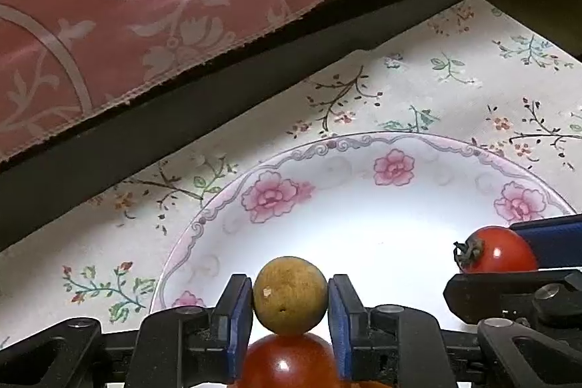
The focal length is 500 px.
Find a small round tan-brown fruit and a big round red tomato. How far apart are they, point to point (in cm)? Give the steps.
Small round tan-brown fruit: at (290, 294), depth ≈ 14.3 cm
Big round red tomato: at (288, 379), depth ≈ 14.3 cm
Difference across the image ≈ 2.8 cm
Depth difference = 14.3 − 14.3 = 0.0 cm
Total distance = √(difference across the image² + depth difference²) = √(2.8² + 0.0²) = 2.8 cm
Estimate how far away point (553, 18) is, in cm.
41.4
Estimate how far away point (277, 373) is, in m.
0.145
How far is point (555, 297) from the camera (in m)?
0.112
